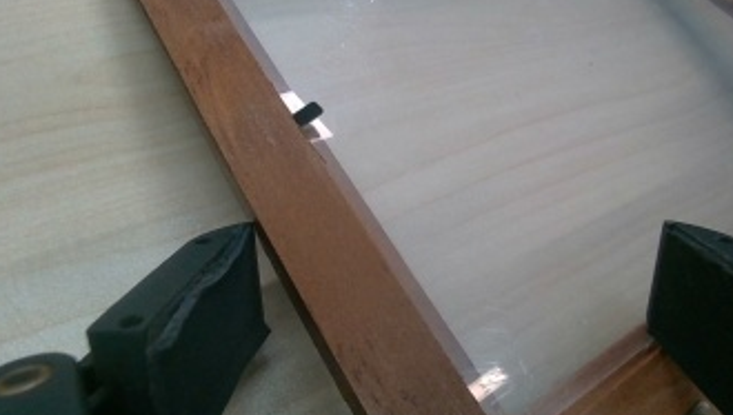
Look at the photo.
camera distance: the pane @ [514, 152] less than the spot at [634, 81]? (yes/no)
yes

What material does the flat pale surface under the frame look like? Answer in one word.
Wood

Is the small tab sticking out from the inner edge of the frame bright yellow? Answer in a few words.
No, the tab is black.

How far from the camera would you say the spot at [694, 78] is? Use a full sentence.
The estimated depth of the spot at [694, 78] from the camera is 223 mm.

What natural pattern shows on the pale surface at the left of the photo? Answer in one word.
Grain

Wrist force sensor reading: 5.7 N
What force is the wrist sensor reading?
The wrist force sensor reads 5.7 N.

